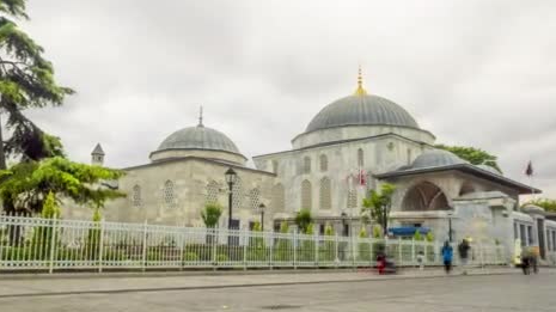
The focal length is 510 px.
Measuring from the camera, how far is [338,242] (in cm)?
1876

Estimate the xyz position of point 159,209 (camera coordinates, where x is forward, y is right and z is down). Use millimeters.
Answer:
(33981, -7890, 3588)

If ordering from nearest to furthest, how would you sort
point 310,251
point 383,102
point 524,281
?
point 524,281
point 310,251
point 383,102

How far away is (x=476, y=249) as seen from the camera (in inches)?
963

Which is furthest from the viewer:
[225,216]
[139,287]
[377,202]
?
[225,216]

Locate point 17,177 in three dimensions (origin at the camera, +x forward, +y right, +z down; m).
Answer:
(15.37, -7.94, 0.66)

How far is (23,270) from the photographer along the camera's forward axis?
10.8m

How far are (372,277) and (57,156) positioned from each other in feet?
36.2

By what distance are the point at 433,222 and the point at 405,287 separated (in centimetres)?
1915

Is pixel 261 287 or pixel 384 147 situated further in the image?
pixel 384 147

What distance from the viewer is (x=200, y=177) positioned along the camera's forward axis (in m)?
32.5

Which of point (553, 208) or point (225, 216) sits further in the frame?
point (553, 208)

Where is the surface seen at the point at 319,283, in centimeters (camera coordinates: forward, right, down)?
(1155, 93, 286)

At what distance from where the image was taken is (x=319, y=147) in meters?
38.7

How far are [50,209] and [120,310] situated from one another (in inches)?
351

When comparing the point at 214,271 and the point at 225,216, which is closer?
the point at 214,271

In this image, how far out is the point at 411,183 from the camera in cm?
3416

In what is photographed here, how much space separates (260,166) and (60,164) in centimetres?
2743

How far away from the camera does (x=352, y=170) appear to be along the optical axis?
36.3 meters

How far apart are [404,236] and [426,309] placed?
73.0 ft

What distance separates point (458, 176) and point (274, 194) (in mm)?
13668

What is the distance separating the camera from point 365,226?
3337 centimetres

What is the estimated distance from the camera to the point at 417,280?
13890 mm
